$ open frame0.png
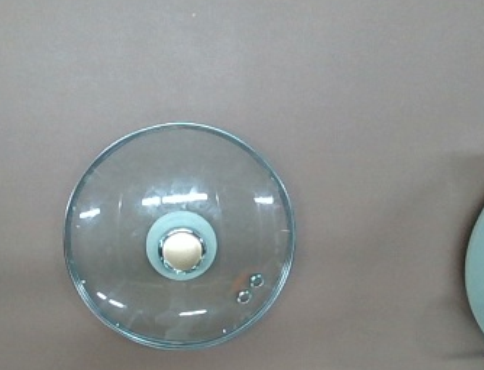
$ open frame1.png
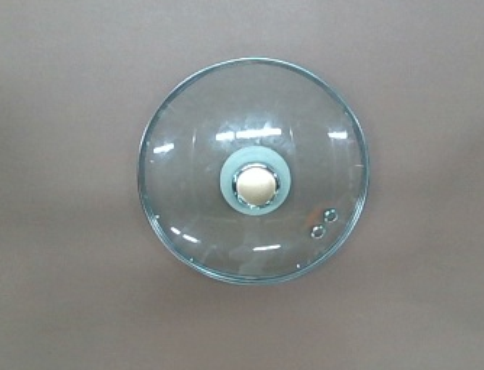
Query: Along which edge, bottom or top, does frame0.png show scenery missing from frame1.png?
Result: top
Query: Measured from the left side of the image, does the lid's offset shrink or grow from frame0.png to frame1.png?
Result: grow
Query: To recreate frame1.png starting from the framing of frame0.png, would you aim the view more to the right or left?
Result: left
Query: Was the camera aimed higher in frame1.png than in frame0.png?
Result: no
